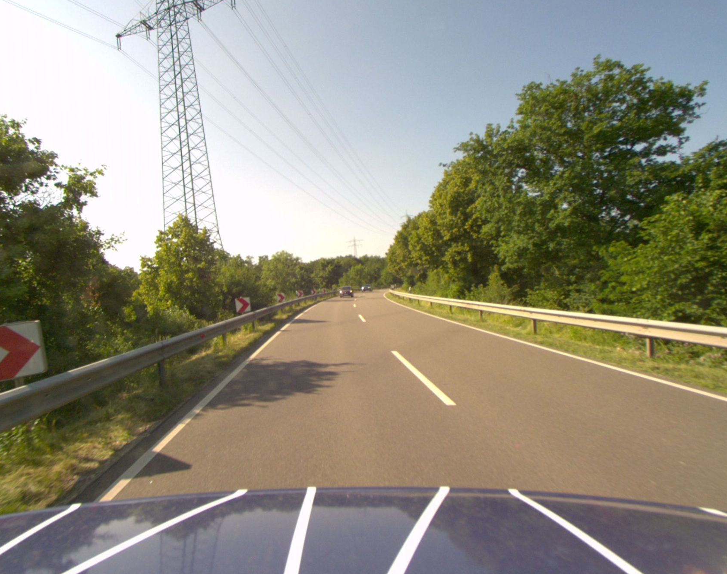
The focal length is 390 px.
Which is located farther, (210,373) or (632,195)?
(632,195)

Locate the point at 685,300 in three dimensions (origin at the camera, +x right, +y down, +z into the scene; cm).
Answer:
(755, 34, 1055)

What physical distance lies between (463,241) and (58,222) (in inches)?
863

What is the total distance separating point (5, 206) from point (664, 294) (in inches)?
596

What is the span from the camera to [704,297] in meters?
10.5

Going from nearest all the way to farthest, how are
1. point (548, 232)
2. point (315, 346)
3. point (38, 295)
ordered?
point (38, 295) → point (315, 346) → point (548, 232)

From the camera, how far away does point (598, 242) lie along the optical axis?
50.0ft

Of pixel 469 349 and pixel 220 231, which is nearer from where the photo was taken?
pixel 469 349

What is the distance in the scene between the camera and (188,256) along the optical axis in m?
17.4

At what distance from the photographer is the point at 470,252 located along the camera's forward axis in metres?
24.7

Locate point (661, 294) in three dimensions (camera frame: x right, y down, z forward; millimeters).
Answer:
(7429, 203, 11169)

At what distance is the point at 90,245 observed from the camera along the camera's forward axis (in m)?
7.78

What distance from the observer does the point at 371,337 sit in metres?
12.7

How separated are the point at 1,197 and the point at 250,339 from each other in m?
7.30

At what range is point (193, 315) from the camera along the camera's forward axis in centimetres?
1737

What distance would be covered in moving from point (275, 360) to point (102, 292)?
7596mm

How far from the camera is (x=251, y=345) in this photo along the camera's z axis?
1083 cm

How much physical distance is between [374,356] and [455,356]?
1847 millimetres

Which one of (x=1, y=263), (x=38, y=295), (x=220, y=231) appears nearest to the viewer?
(x=1, y=263)

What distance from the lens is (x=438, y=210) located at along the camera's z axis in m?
26.6

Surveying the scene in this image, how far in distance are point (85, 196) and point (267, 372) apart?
19.7 feet

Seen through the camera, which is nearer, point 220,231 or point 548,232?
point 548,232

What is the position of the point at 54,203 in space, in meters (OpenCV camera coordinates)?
(-6.76, -1.83, 7.73)
